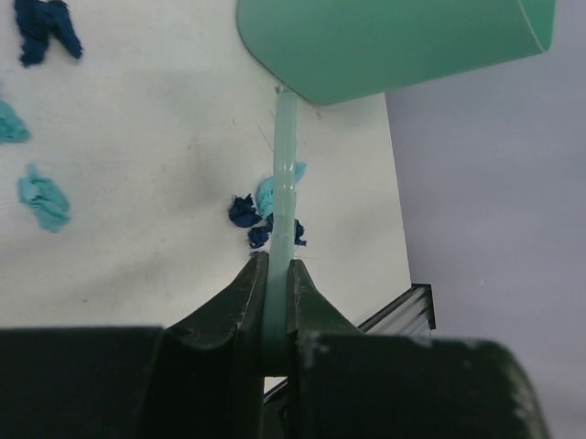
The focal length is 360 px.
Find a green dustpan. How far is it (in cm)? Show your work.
Pixel: (336, 50)
Edge pixels: (250, 52), (543, 52)
Size in the image = 543 - 250 = 293 px
Actual size ~ 28.3 cm
Depth = focal length * actual size / size in the image = 360 * 28.3 / 293 = 34.8 cm
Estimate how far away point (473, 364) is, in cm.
3.2
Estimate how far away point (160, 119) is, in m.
0.34
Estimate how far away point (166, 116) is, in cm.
34.1
